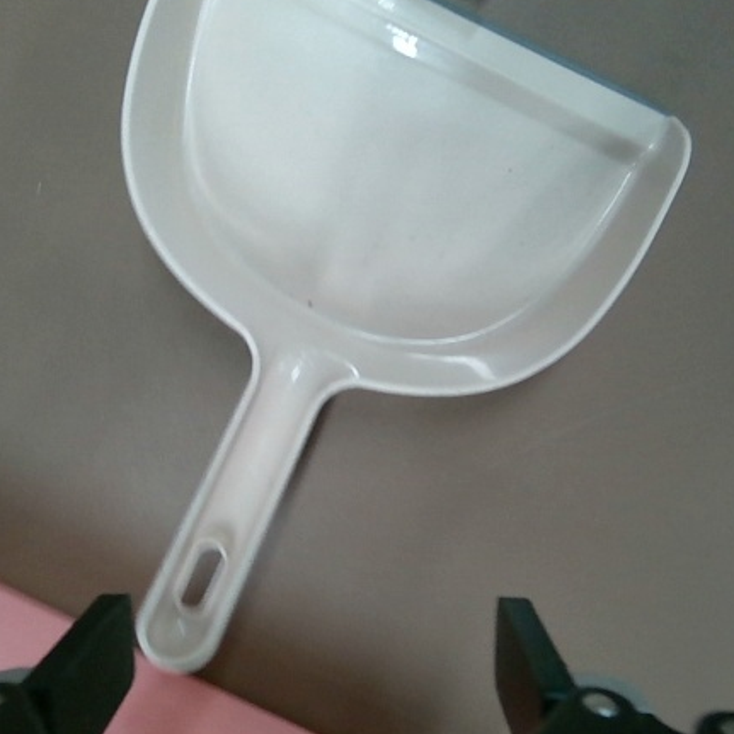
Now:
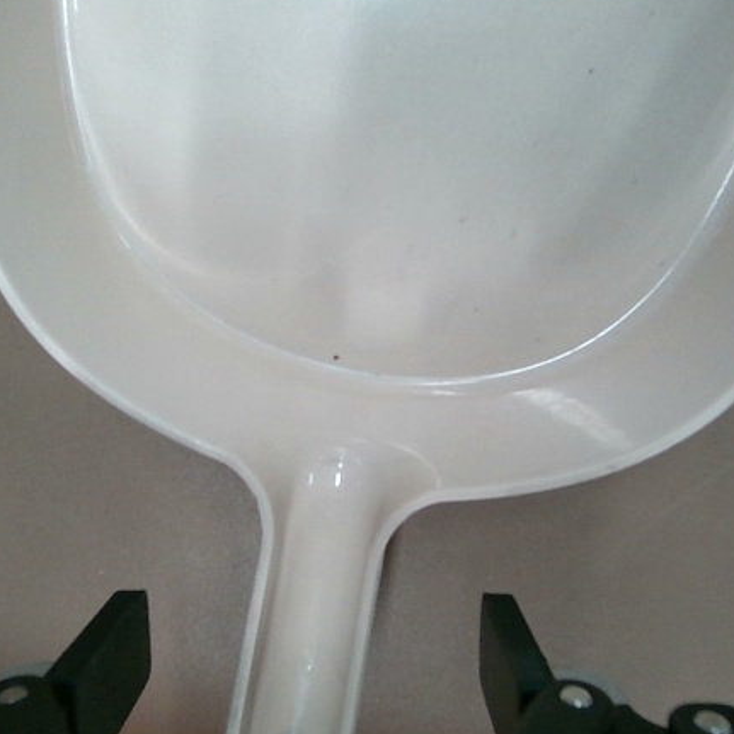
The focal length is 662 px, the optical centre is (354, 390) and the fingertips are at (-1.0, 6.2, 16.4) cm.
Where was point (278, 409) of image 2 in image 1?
[268, 323]
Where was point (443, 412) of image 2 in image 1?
[371, 355]
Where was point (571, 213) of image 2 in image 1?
[479, 252]
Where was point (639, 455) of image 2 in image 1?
[498, 384]
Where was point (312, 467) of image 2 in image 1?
[284, 356]
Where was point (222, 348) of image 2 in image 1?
[238, 277]
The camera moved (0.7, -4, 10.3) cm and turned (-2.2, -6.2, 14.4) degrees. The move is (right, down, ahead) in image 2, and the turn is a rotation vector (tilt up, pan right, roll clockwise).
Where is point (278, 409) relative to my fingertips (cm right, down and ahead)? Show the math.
In image 1: (268, 323)
Lens distortion: small
Corrected for the turn = (268, 323) rotated by (2.2, 6.2, -14.4) degrees = (322, 313)
Disparity in y = 313 − 409 = -96 px
Pixels from centre = 313 − 390 = -77 px
Depth = (focal length × move down − pixels from centre × move ahead) ÷ disparity = (662 × (-4) − (-77) × 10.3) ÷ (-96) = (-2648 − (-793.1)) ÷ (-96) = -1854.9 ÷ (-96) = 19.3 cm
Right of the camera = (x − centre x) × depth ÷ focal length = (278 − 354) × 19.3 ÷ 662 = -2.2 cm
Down from the camera = (y − centre y) × depth ÷ focal length = (409 − 390) × 19.3 ÷ 662 = 0.6 cm
From the fingertips = (right, down, depth) − fingertips = (-2.2, 0.6, 19.3) − (-1.0, 6.2, 16.4) = (-1.2, -5.6, 2.9) cm
Between the fingers? no
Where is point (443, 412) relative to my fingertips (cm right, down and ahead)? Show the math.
In image 1: (371, 355)
Lens distortion: small
Corrected for the turn = (371, 355) rotated by (2.2, 6.2, -14.4) degrees = (430, 317)
Disparity in y = 317 − 412 = -95 px
Pixels from centre = 317 − 390 = -73 px
Depth = (focal length × move down − pixels from centre × move ahead) ÷ disparity = (662 × (-4) − (-73) × 10.3) ÷ (-95) = (-2648 − (-751.9)) ÷ (-95) = -1896.1 ÷ (-95) = 20.0 cm
Right of the camera = (x − centre x) × depth ÷ focal length = (443 − 354) × 20.0 ÷ 662 = 2.7 cm
Down from the camera = (y − centre y) × depth ÷ focal length = (412 − 390) × 20.0 ÷ 662 = 0.7 cm
From the fingertips = (right, down, depth) − fingertips = (2.7, 0.7, 20.0) − (-1.0, 6.2, 16.4) = (3.7, -5.5, 3.6) cm
Between the fingers? no
